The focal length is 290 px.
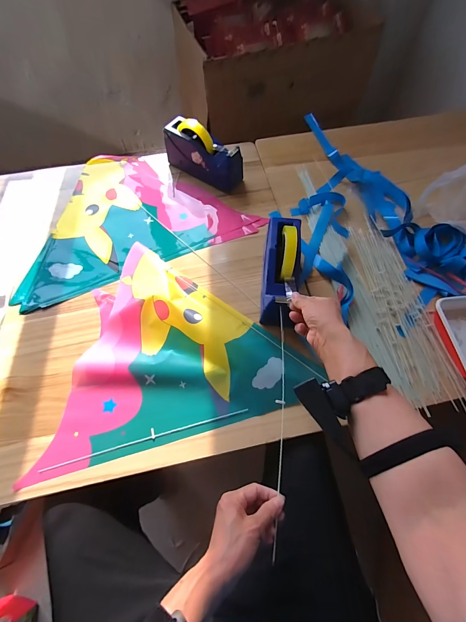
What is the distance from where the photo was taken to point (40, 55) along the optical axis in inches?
46.12

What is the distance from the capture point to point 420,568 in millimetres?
238

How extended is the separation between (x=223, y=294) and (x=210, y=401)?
0.220m

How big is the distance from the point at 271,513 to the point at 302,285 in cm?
42.2

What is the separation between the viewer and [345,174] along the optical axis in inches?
30.31

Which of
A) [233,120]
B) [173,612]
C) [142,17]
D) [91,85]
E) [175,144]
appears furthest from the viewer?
[91,85]

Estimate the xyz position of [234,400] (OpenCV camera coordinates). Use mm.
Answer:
(2, 162, 530)

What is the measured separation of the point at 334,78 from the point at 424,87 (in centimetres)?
50.4

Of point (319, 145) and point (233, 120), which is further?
point (233, 120)

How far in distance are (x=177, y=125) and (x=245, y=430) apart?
2.349 ft

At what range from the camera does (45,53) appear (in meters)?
1.173

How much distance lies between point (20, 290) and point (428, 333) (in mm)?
846

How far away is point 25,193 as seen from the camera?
782 mm

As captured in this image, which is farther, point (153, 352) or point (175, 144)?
point (175, 144)

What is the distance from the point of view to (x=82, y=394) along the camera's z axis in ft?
1.731

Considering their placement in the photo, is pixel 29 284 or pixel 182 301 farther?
pixel 29 284

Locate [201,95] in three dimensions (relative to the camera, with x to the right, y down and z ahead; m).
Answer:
(-0.104, -0.700, 0.951)

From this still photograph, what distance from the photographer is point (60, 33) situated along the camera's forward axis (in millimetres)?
1148

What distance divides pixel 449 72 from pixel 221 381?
1.485m

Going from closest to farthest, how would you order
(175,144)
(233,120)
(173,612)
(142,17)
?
(173,612) → (175,144) → (233,120) → (142,17)

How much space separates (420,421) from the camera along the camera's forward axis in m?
0.284

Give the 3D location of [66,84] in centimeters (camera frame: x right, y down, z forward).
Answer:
(-72.4, -98.6, 127.1)

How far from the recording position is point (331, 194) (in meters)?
0.724
